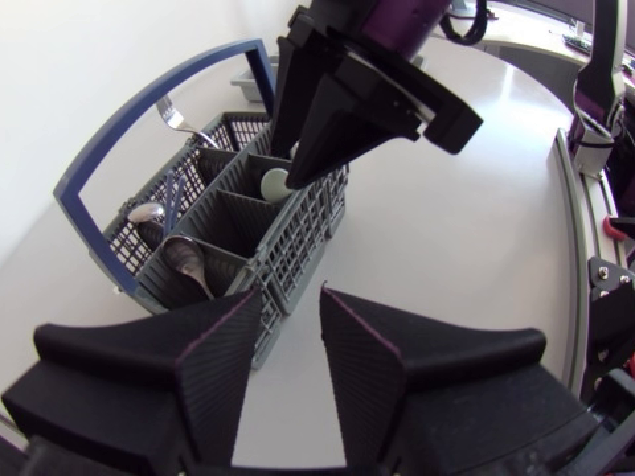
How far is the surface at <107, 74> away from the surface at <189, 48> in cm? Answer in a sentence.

The segment joining the surface at <107, 74> and the surface at <189, 48> has a length of 27.2 centimeters.

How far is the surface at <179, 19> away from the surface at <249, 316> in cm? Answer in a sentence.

The segment joining the surface at <179, 19> and the surface at <249, 316> has a length of 86.7 centimeters.

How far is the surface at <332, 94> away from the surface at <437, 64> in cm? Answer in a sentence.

The segment joining the surface at <332, 94> and the surface at <437, 64> has a length of 67.2 centimeters.

